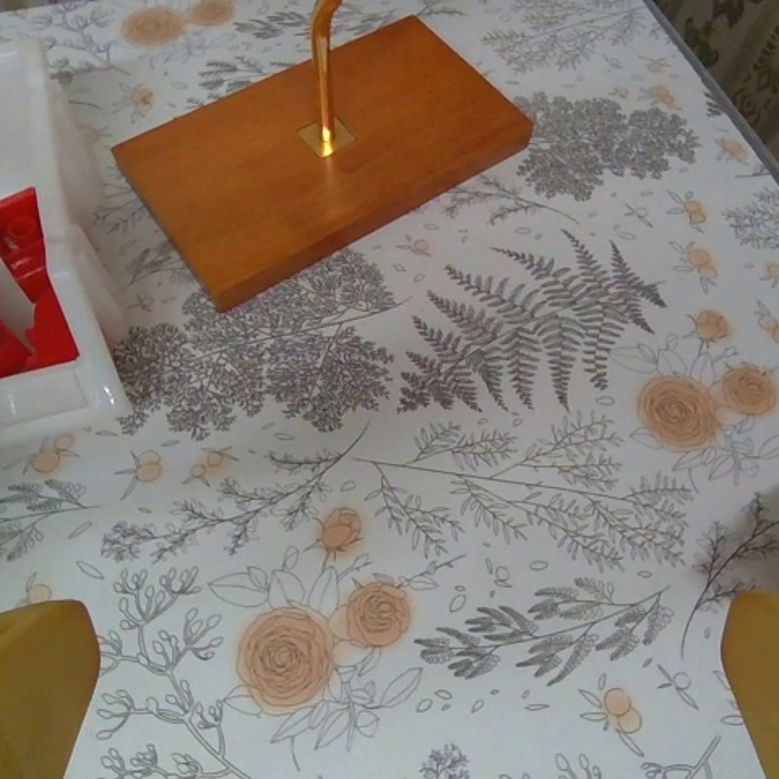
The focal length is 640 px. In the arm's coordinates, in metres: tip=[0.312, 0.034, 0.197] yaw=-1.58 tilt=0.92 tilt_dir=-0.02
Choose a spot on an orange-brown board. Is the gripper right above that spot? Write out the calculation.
Orange-brown board: at (234, 187)
Going straight down, the gripper lands at: (401, 686)
Gap right in the image ≈ -0.088 m
Gap up in the image ≈ 0.243 m
Image right, in the arm's axes = (cos(yaw), sin(yaw)) = (cos(-1.58), sin(-1.58)) = (-0.009, -1.000)
Image up, in the arm's axes = (-sin(yaw), cos(yaw)) = (1.000, -0.009)
Move = gap right · image right + gap up · image up = -0.088 · (-0.009, -1.000) + 0.243 · (1.000, -0.009) = (0.244, 0.086) m
Goal = tip + move = (0.312, 0.034) + (0.244, 0.086) = (0.556, 0.120) m
Length of the move = √(0.244² + 0.086²) = 0.259 m
Lined up (within 0.02 m)? 0.259 ≥ 0.02, so no
